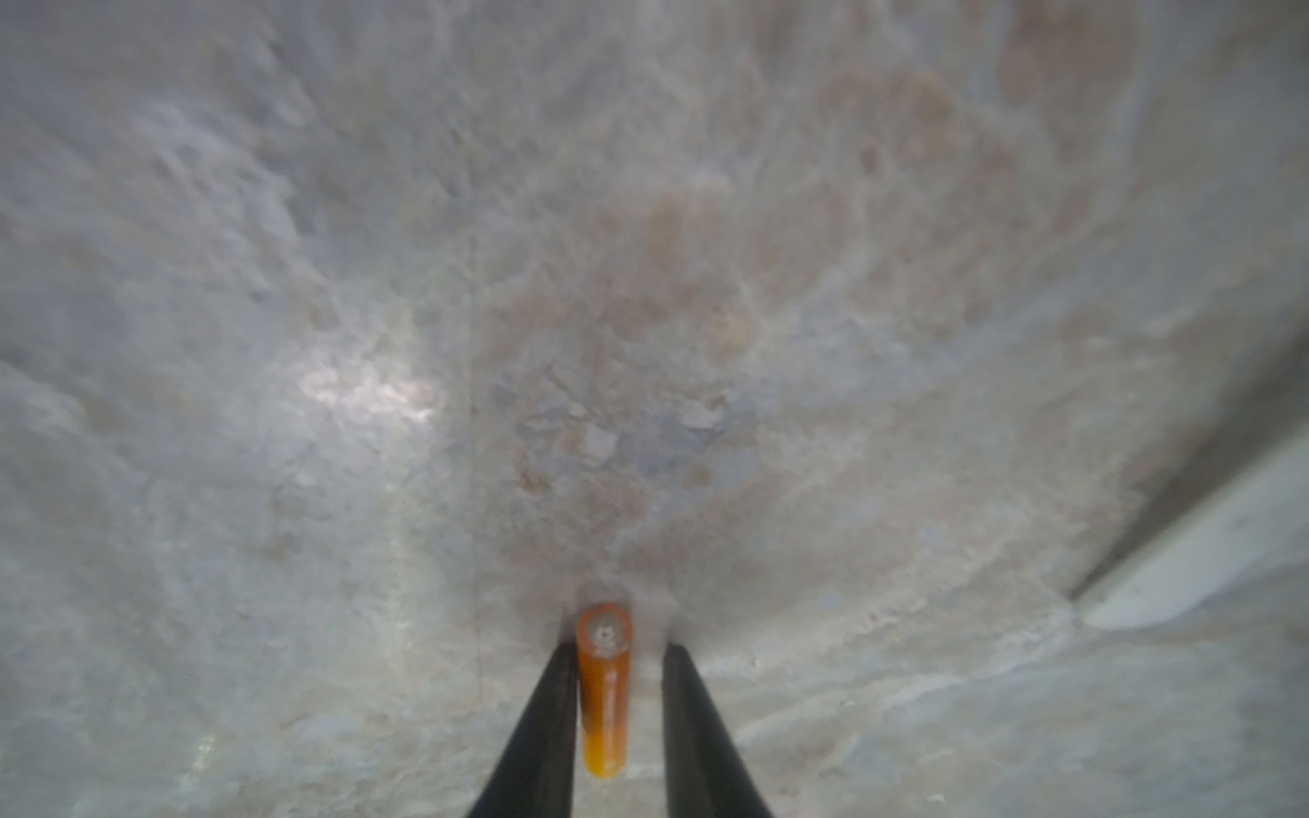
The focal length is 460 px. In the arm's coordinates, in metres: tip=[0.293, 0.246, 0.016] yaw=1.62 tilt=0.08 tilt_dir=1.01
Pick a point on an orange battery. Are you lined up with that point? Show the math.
Orange battery: pixel (602, 623)
Going straight down, the gripper lands at: (614, 657)
Error right in the image ≈ -0.002 m
Error up in the image ≈ 0.014 m
Image right, in the arm's axes = (cos(yaw), sin(yaw)) = (cos(1.62), sin(1.62)) = (-0.049, 0.999)
Image up, in the arm's axes = (-sin(yaw), cos(yaw)) = (-0.999, -0.049)
Move = error right · image right + error up · image up = -0.002 · (-0.049, 0.999) + 0.014 · (-0.999, -0.049) = (-0.014, -0.003) m
Target = tip + move = (0.293, 0.246) + (-0.014, -0.003) = (0.279, 0.243) m
Distance to move = √((-0.014)² + (-0.003)²) = 0.014 m
Lined up (within 0.02 m)? 0.014 < 0.02, so yes
